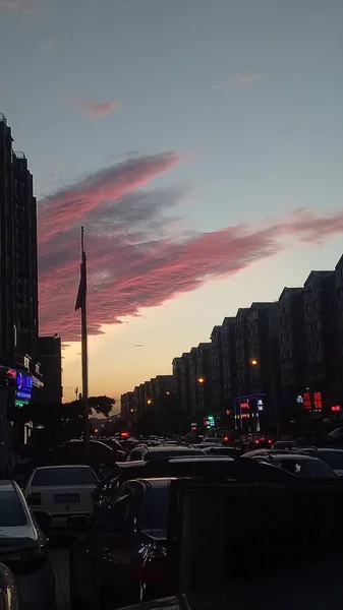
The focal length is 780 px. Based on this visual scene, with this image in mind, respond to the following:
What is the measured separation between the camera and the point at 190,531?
4270mm

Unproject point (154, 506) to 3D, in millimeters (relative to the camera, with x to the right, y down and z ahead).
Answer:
(-150, 1755, 6770)

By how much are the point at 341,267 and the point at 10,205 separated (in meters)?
35.6

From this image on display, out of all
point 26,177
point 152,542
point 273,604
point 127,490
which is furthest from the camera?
point 26,177

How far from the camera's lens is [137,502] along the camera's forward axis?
22.5ft

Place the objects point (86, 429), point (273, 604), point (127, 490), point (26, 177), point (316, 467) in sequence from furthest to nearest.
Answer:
1. point (26, 177)
2. point (86, 429)
3. point (316, 467)
4. point (127, 490)
5. point (273, 604)

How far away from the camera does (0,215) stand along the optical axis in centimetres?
5153

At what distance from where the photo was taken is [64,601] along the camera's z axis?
9.56 m

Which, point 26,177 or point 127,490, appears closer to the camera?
point 127,490

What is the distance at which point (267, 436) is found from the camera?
172ft

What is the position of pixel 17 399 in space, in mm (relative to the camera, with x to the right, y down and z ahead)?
(-10463, 6410, 53062)

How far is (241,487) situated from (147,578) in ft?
5.67

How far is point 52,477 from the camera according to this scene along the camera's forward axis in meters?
16.4

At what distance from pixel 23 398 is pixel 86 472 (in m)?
40.3

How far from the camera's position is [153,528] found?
6.48 m

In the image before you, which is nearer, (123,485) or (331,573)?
(331,573)

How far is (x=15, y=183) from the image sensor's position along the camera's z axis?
60625mm

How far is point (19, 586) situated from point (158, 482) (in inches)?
59.8

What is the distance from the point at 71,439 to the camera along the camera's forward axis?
37562 mm

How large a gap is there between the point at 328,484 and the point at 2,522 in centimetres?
423

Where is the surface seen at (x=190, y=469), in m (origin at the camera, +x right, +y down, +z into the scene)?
(0.25, 2.11, 10.00)

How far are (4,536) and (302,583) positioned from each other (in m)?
4.55

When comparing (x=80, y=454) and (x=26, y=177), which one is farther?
(x=26, y=177)
